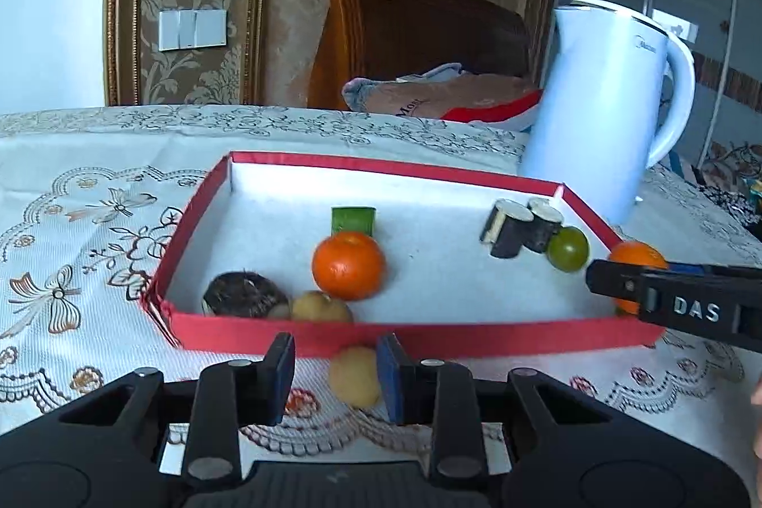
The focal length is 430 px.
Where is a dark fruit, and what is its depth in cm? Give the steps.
Location: (241, 294)
Opposite edges: (203, 294), (285, 294)
Apparent size = 285 - 203 = 82 px
Physical size ≈ 4.2 cm
Depth = focal length × physical size / apparent size = 430 × 4.2 / 82 = 22.0 cm
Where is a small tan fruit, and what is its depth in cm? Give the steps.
Location: (319, 306)
Opposite edges: (291, 305), (348, 307)
Apparent size = √((348 - 291)² + (307 - 305)²) = 57 px
Physical size ≈ 2.8 cm
Depth = focal length × physical size / apparent size = 430 × 2.8 / 57 = 21.1 cm
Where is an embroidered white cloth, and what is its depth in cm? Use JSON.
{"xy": [27, 272], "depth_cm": 23.4}
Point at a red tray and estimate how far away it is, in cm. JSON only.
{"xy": [446, 339], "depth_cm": 20.2}
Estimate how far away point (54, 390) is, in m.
0.17
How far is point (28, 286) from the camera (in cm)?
22.3
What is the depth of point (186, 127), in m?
0.50
